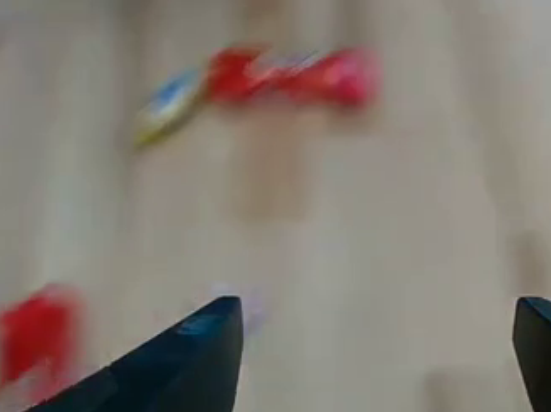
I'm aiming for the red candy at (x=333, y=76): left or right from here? left
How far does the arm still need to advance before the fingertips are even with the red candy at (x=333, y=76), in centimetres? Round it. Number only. 21
